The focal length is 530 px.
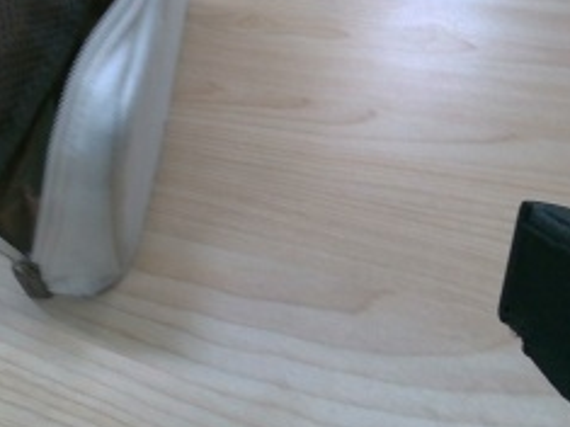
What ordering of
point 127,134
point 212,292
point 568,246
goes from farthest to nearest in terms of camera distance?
point 212,292 > point 127,134 > point 568,246

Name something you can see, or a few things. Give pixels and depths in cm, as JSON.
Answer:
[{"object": "pouch", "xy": [115, 122], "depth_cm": 14.1}]

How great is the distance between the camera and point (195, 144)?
25.6 cm

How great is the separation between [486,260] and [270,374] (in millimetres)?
100

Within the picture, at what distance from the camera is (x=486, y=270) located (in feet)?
0.750

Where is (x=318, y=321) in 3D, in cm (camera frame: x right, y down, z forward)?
(1.2, 4.2, 21.2)

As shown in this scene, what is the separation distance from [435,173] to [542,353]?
0.172 metres

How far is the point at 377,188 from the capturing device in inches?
9.75

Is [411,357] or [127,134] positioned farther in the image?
[411,357]

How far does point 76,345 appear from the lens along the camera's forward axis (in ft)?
0.654

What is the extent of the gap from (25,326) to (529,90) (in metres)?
0.265

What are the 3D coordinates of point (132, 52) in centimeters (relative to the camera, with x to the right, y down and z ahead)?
(-4.4, -4.7, 14.6)

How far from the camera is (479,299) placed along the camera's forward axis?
0.222 m

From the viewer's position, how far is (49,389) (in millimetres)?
190

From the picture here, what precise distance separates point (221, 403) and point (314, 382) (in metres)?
0.034

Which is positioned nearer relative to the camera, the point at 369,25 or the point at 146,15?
the point at 146,15

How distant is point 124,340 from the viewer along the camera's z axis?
202 mm

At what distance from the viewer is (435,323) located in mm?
215
